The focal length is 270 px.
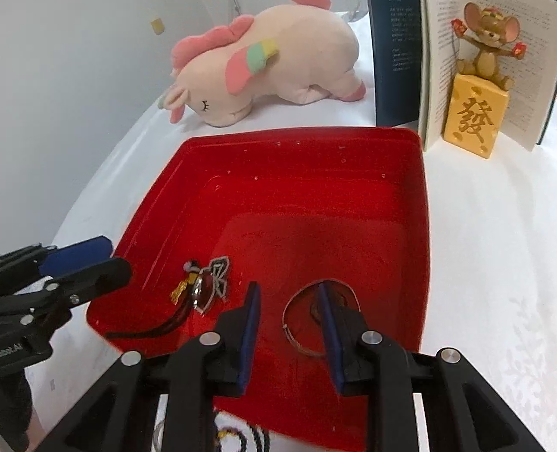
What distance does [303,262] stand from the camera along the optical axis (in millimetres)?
228

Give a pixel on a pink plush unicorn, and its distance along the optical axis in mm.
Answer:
(271, 61), 290 mm

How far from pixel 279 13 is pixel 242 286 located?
1.125 ft

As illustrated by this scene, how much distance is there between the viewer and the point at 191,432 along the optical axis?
43 millimetres

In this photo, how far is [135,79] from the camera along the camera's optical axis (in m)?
1.056

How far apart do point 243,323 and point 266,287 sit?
137mm

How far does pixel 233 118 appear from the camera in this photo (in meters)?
0.384

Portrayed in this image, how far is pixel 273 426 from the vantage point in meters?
0.114

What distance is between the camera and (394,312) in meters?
0.177

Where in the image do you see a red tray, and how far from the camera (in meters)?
(422, 229), 0.148 meters

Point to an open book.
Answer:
[418, 52]

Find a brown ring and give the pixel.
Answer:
[303,313]

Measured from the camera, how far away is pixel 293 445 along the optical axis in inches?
5.60

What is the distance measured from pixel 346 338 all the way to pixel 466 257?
0.169 meters

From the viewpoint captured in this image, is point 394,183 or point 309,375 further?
point 394,183

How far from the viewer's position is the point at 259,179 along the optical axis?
11.93 inches

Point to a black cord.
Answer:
[172,324]

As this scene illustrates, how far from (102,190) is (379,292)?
0.503 m

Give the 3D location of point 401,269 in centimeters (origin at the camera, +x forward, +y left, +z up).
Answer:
(19.3, -9.8, -3.5)

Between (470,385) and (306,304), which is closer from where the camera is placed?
(470,385)

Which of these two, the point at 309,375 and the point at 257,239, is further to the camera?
the point at 257,239

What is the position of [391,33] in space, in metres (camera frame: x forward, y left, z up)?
(0.195, -0.112, 0.193)

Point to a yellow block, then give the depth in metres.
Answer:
(478, 100), 0.193 metres
